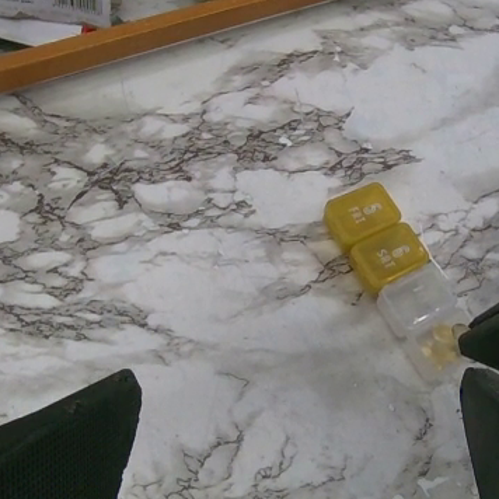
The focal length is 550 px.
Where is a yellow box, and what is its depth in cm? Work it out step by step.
Location: (395, 253)
Opposite edges: (375, 234), (400, 277)
Span in the image = sqrt((400 - 375)^2 + (277 - 234)^2) = 50 px
Real span ≈ 2.8 cm
Distance from the camera = focal length * real span / span in the image = 550 * 2.8 / 50 = 30.8 cm
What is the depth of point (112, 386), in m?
0.130
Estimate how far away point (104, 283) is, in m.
0.287
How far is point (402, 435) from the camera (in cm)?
29.6
